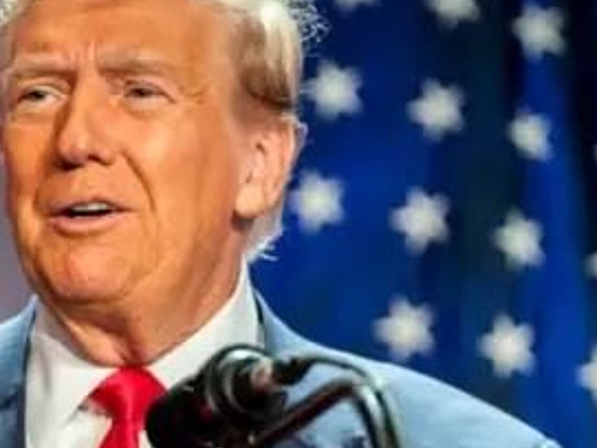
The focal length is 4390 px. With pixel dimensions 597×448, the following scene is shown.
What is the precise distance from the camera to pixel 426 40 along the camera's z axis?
575cm

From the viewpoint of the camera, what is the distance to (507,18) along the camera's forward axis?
5731mm

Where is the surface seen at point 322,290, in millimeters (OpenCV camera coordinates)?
(32, 86, 5711)

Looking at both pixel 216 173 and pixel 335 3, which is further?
pixel 335 3

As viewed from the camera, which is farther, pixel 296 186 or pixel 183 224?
pixel 296 186

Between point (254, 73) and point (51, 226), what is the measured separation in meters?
0.40

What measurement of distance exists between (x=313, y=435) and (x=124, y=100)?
367mm

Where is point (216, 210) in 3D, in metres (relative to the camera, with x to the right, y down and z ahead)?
(-0.08, -0.01, 4.28)

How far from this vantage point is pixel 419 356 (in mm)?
5696

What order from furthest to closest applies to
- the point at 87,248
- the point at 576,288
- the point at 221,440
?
the point at 576,288, the point at 87,248, the point at 221,440

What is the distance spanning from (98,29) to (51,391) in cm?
35

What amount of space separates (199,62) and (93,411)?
36 cm

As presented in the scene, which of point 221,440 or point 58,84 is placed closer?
point 221,440

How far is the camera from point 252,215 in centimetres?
446

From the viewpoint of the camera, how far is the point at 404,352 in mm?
5691

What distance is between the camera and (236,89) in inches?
172

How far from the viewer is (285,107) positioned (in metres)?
4.51

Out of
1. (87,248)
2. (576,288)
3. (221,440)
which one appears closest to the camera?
(221,440)

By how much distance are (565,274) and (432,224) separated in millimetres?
185

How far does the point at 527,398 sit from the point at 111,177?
5.41 feet

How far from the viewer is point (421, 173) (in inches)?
224

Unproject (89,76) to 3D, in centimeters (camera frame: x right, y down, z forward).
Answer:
(-20, -14, 418)

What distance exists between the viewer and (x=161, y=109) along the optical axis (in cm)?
420
